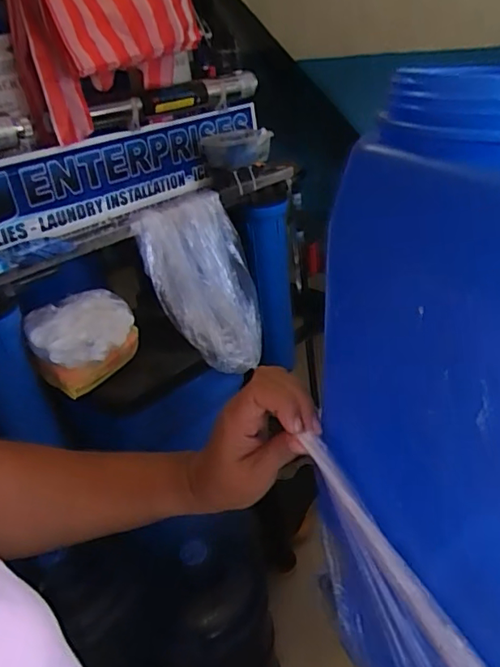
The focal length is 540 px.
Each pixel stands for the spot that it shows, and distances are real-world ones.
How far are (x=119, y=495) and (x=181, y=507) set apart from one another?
0.160 ft

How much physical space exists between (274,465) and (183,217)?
0.85 metres

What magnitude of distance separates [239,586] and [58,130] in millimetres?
934

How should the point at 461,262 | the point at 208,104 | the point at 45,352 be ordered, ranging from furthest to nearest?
the point at 208,104 → the point at 45,352 → the point at 461,262

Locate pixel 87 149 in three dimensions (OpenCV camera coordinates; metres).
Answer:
(-0.319, -0.361, 1.067)

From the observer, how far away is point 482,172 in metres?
0.22

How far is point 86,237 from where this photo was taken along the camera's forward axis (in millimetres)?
1071

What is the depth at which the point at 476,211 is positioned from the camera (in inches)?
8.89

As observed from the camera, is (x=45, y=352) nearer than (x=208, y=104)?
Yes

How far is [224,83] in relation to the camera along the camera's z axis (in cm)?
128.1

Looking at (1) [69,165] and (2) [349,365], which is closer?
(2) [349,365]

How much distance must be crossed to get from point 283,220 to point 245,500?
105.6cm

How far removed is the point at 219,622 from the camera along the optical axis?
40.16 inches

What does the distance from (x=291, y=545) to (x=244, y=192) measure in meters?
0.96

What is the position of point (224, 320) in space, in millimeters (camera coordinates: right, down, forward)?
(-50, -26, 1098)

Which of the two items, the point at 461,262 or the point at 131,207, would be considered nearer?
the point at 461,262

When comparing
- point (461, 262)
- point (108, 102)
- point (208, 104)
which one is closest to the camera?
point (461, 262)

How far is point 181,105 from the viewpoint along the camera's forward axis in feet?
3.88

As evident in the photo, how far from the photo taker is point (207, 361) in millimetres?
1069

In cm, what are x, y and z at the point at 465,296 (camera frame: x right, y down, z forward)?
(9.5, -1.6, 23.4)

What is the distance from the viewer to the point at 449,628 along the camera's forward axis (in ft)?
0.89

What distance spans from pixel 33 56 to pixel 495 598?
108.9 centimetres

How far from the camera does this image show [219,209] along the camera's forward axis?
120.1 centimetres
